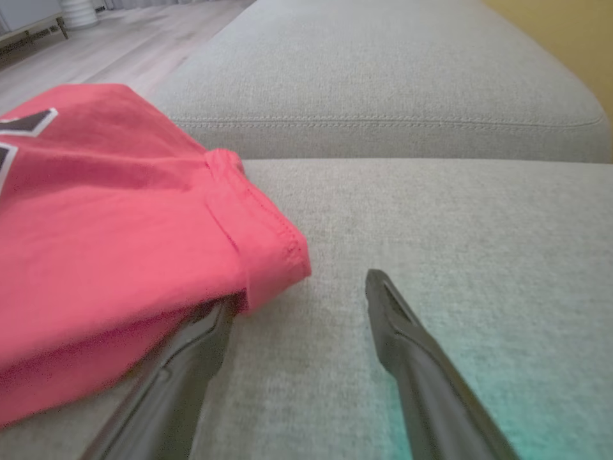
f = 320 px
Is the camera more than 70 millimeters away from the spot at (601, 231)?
Yep.
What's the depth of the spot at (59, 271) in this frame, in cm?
10.1 centimeters.
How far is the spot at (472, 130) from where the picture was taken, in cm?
32.3 centimeters.
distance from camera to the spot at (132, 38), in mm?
2054 millimeters.
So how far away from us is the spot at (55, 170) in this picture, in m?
0.144 meters.
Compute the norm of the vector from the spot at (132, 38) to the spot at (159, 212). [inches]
99.0 inches.
